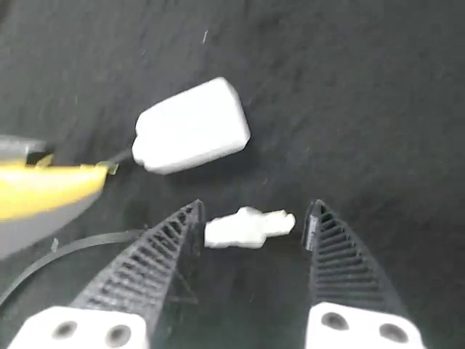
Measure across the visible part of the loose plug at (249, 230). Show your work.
True span ≈ 1.9 cm
Edge pixels: (249, 248), (250, 207)
Span in pixels = √((250 - 249)² + (248 - 207)²) = 41 px
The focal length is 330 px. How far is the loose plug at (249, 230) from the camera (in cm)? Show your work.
Depth = focal length · true span / span in pixels = 330 · 1.9 / 41 = 15.3 cm
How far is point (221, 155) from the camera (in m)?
0.161
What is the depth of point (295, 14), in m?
0.169
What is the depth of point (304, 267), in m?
0.148
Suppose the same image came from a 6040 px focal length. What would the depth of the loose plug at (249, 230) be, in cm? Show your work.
Depth = focal length · true span / span in pixels = 6040 · 1.9 / 41 = 279.9 cm
